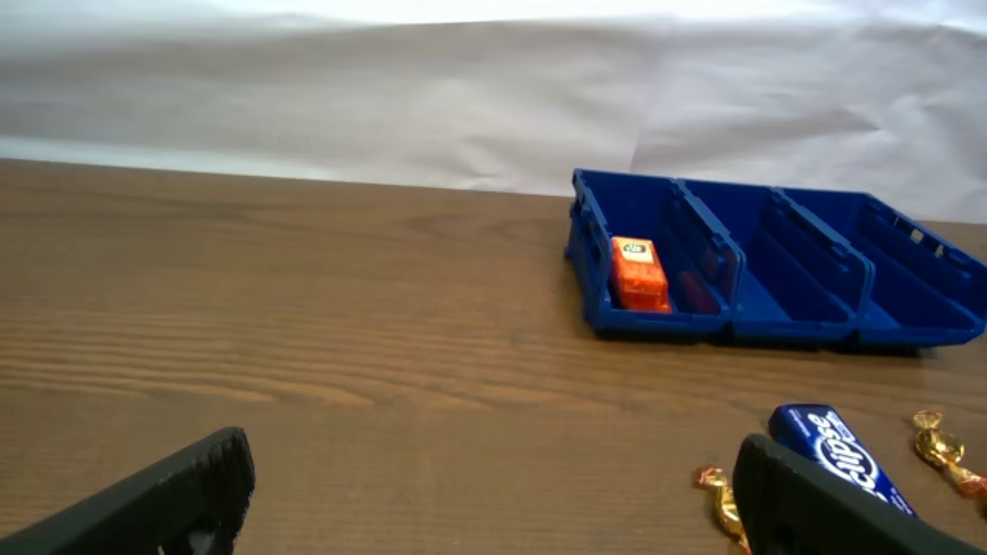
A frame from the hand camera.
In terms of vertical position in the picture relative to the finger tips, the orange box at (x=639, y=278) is further up.
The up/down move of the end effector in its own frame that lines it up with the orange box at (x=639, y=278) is 0.101m down.
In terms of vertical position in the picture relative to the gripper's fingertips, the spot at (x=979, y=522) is further down.
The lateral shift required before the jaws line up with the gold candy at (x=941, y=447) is 0.278m right.
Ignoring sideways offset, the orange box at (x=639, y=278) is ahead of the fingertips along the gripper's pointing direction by 0.288m.
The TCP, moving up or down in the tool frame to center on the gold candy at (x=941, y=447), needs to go 0.161m down.
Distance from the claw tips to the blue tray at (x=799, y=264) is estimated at 0.436m.
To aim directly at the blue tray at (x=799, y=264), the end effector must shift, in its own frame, down.
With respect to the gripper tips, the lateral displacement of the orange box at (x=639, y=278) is 0.104m right.
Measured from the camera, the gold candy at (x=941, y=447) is 0.313m away.
